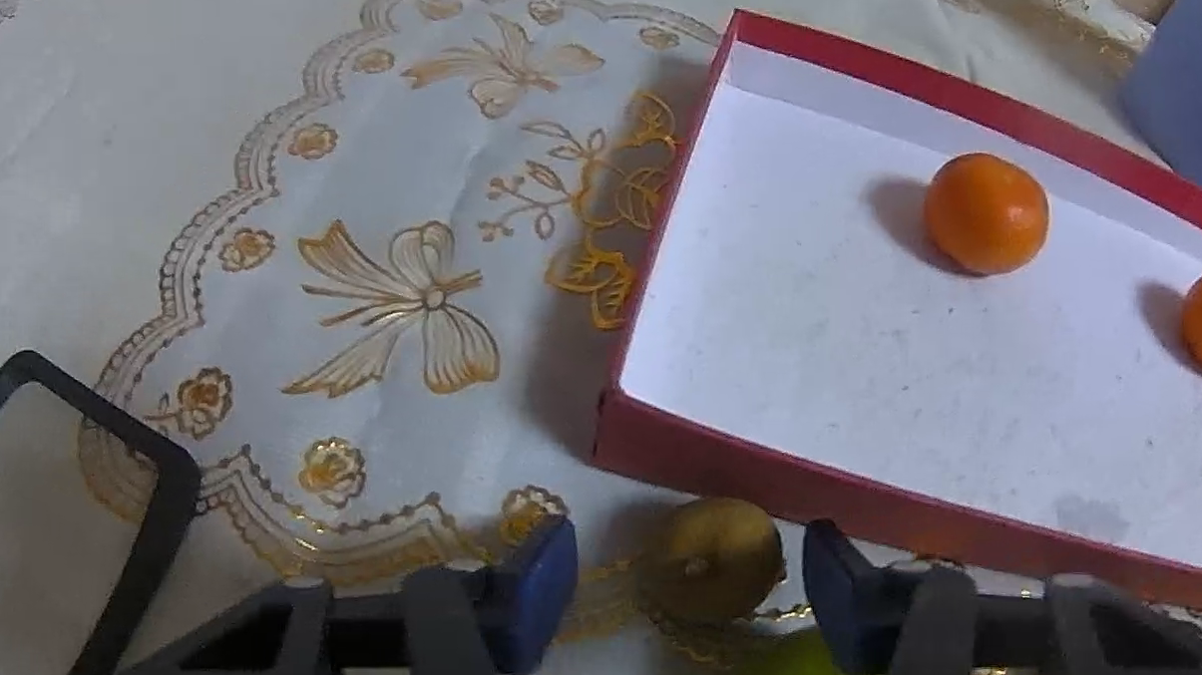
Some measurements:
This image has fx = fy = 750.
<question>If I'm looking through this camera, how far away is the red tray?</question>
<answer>216 mm.</answer>
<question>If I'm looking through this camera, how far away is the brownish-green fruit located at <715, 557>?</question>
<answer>153 mm.</answer>
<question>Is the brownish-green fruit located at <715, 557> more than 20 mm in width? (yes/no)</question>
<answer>Yes.</answer>
